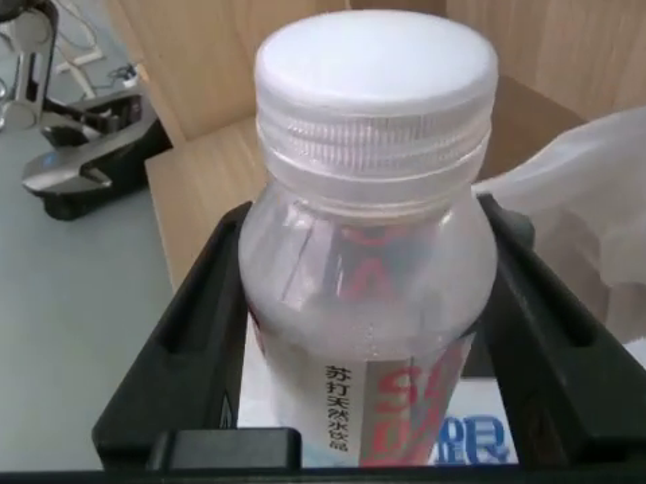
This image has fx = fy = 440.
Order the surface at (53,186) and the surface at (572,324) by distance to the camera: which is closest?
the surface at (572,324)
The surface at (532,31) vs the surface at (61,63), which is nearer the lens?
the surface at (532,31)
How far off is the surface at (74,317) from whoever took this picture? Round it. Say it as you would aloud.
one hundred thirty-seven centimetres
